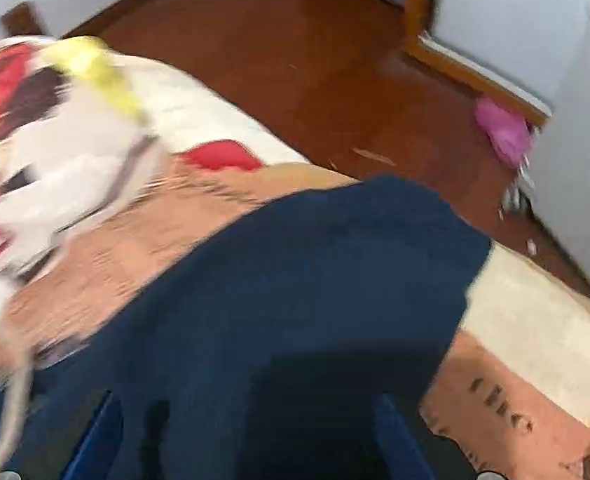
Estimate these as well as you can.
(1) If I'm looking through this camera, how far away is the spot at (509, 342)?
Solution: Approx. 182 millimetres
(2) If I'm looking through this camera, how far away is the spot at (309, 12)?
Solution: Approx. 1298 millimetres
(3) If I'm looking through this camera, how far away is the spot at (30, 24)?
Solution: Approx. 598 millimetres
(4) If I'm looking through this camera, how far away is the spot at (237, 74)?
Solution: Approx. 1137 millimetres
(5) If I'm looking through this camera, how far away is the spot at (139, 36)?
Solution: Approx. 1281 millimetres
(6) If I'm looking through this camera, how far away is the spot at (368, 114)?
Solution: Approx. 1037 millimetres
